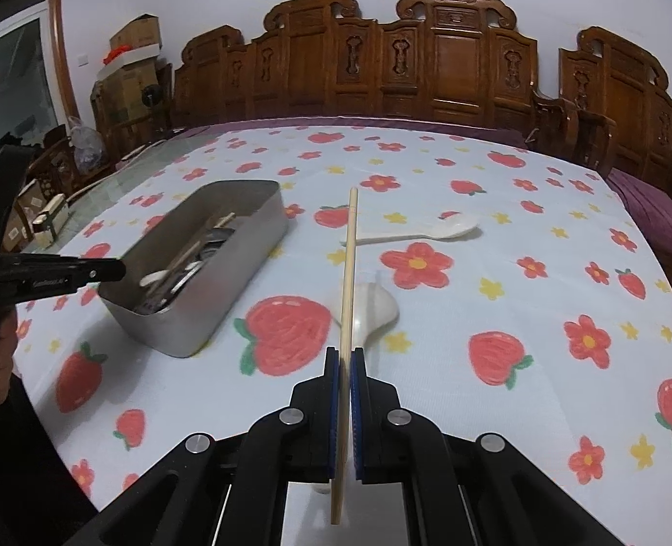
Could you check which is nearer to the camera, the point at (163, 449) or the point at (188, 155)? The point at (163, 449)
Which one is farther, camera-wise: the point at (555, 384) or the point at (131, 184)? The point at (131, 184)
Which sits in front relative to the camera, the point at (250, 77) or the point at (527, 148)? The point at (527, 148)
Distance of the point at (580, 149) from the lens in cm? 61.8 cm
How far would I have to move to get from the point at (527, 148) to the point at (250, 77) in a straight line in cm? 140.5 cm
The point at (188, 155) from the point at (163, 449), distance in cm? 73.2 cm
